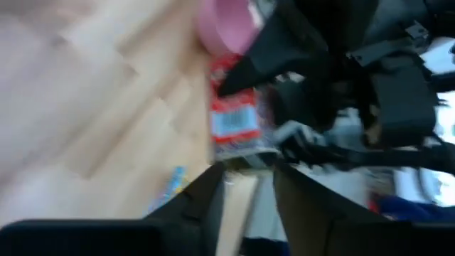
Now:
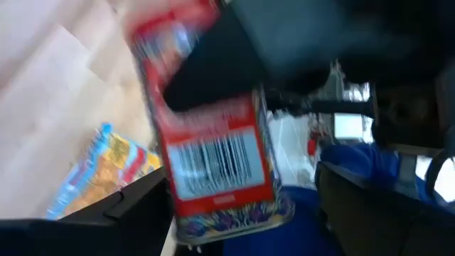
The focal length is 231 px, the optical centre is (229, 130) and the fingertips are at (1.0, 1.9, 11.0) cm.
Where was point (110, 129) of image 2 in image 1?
[181, 172]
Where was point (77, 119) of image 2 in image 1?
[160, 162]
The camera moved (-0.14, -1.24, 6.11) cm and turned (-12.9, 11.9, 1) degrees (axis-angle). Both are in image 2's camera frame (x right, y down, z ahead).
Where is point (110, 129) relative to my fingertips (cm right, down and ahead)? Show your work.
Match in image 1: (181, 172)
Lens distortion: small, but there's too little parallax to triangulate reliably
Depth by eye ≈ 26.2 cm
Right of the camera ≈ -13.6 cm
Down from the camera ≈ 0.0 cm
Offset = (right, down, depth) − fingertips = (-13.6, 0.0, 26.2) − (1.0, 1.9, 11.0) = (-14.6, -1.9, 15.2) cm
Would the fingertips close on that exact spot? no
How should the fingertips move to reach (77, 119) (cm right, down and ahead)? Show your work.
Match in image 1: (160, 162)
Lens distortion: small, but there's too little parallax to triangulate reliably
Depth by eye ≈ 25.8 cm
Right of the camera ≈ -17.2 cm
Down from the camera ≈ -1.2 cm
Offset = (right, down, depth) − fingertips = (-17.2, -1.2, 25.8) − (1.0, 1.9, 11.0) = (-18.2, -3.1, 14.8) cm
Would the fingertips close on that exact spot? no
